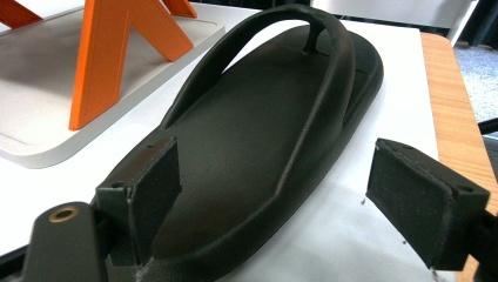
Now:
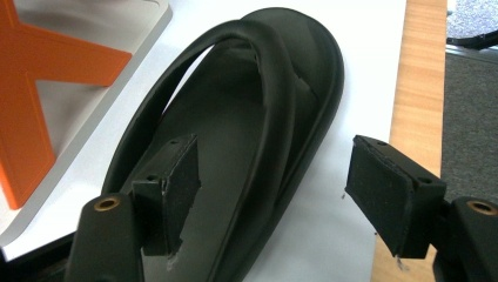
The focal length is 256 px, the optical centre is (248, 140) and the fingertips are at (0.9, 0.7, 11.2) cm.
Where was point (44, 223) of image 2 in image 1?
[87, 156]
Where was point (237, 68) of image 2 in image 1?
[290, 54]
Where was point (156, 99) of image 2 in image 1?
[221, 50]
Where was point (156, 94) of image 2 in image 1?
[222, 46]
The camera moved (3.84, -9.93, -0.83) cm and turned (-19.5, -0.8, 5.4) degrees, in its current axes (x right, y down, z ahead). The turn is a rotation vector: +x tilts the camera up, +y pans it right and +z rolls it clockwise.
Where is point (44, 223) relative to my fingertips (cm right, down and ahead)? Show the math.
In image 1: (87, 156)
Lens distortion: small
With the camera's turn undone = (87, 156) rotated by (19.5, 0.8, -5.4) degrees = (86, 83)
Parallax in y = 83 - 223 = -140 px
Pixels from centre = 83 - 140 = -57 px
Depth = (focal length · move down - pixels from centre · move ahead) / parallax = (256 · (-9.93) - (-57) · (-0.83)) / (-140) = (-2542.08 - 47.31) / (-140) = -2589.39 / (-140) = 18.5 cm
Right of the camera ≈ -14.9 cm
Down from the camera ≈ 6.1 cm
From the fingertips = (right, down, depth) - fingertips = (-14.9, 6.1, 18.5) - (0.9, 0.7, 11.2) = (-15.8, 5.4, 7.3) cm
Is that point where the fingertips would close? no
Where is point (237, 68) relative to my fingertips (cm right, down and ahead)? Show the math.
In image 1: (290, 54)
Lens distortion: small
With the camera's turn undone = (290, 54) rotated by (19.5, 0.8, -5.4) degrees = (288, -66)
Parallax in y = -66 - 68 = -134 px
Pixels from centre = -66 - 140 = -206 px
Depth = (focal length · move down - pixels from centre · move ahead) / parallax = (256 · (-9.93) - (-206) · (-0.83)) / (-134) = (-2542.08 - 170.98) / (-134) = -2713.06 / (-134) = 20.2 cm
Right of the camera = (x - centre x) · depth / focal length = (237 - 248) · 20.2 / 256 = -0.9 cm
Down from the camera = (y - centre y) · depth / focal length = (68 - 140) · 20.2 / 256 = -5.7 cm
From the fingertips = (right, down, depth) - fingertips = (-0.9, -5.7, 20.2) - (0.9, 0.7, 11.2) = (-1.8, -6.4, 9.0) cm
Is that point where the fingertips would close? no
